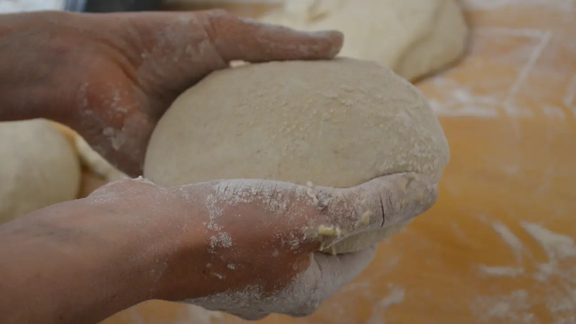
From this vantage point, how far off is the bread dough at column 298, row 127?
327 mm

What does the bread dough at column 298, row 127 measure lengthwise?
175 mm

